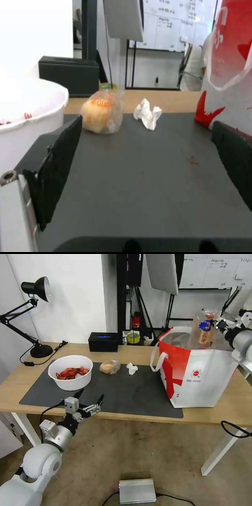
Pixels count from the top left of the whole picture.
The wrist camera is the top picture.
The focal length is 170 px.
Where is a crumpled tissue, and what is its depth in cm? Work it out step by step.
Location: (148, 113)
Edges: (136, 107), (157, 120)
Span in the image = √((157 − 136)² + (120 − 107)²) = 25 px
Actual span ≈ 6.9 cm
Depth = focal length × actual span ÷ span in the image = 170 × 6.9 ÷ 25 = 46.9 cm
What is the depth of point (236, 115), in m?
0.397
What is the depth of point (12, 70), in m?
0.658
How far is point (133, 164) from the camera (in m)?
0.332
